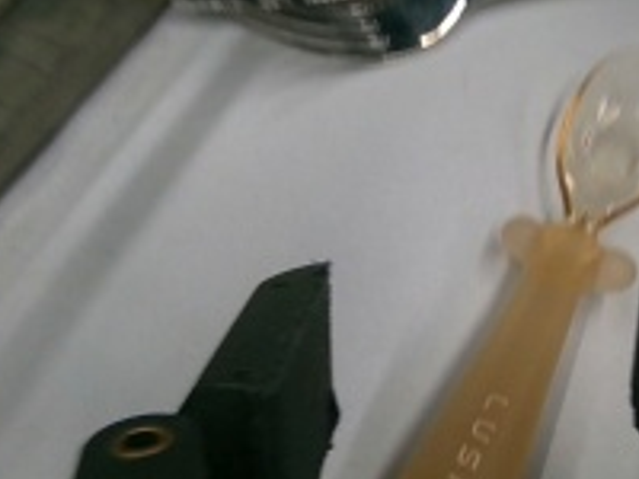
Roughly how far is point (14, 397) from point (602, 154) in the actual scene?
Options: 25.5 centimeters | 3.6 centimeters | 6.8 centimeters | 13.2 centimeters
13.2 centimeters
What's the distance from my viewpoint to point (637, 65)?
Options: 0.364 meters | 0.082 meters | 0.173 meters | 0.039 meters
0.173 meters
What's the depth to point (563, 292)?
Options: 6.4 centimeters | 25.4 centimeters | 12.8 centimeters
12.8 centimeters
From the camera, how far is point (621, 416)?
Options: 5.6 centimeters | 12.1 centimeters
12.1 centimeters
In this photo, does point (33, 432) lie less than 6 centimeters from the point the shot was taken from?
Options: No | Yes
No
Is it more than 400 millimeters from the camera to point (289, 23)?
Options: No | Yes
No
